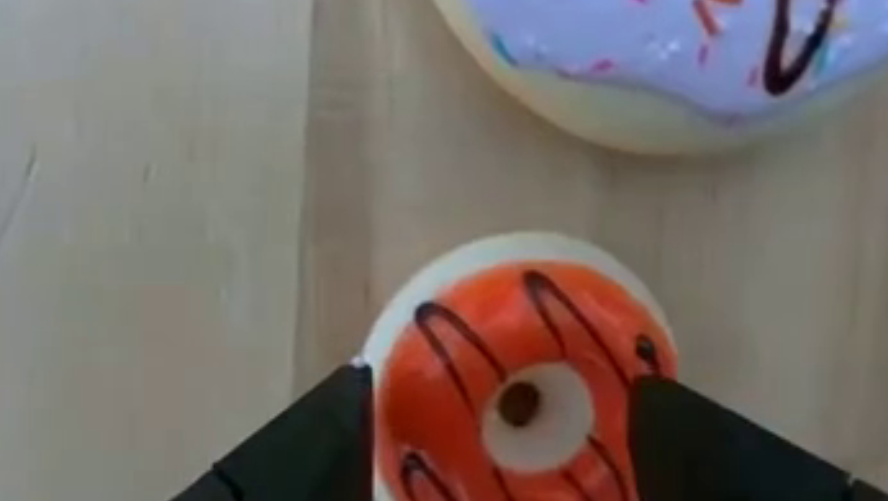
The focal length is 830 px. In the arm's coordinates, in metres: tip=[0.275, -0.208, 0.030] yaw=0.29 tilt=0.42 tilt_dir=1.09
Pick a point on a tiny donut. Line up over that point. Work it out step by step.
Tiny donut: pixel (514, 438)
Going straight down, the gripper lands at: (509, 402)
Gap right in the picture ≈ 0.002 m
Gap up in the picture ≈ -0.006 m
Picture right, in the arm's axes = (cos(yaw), sin(yaw)) = (cos(0.29), sin(0.29)) = (0.958, 0.286)
Picture up, in the arm's axes = (-sin(yaw), cos(yaw)) = (-0.286, 0.958)
Move = gap right × picture right + gap up × picture up = 0.002 × (0.958, 0.286) + (-0.006) × (-0.286, 0.958) = (0.004, -0.005) m
New position = tip + move = (0.275, -0.208) + (0.004, -0.005) = (0.279, -0.213) m
Length of the move = √(0.004² + (-0.005)²) = 0.006 m
Lined up already (within 0.02 m)? 0.006 < 0.02, so yes
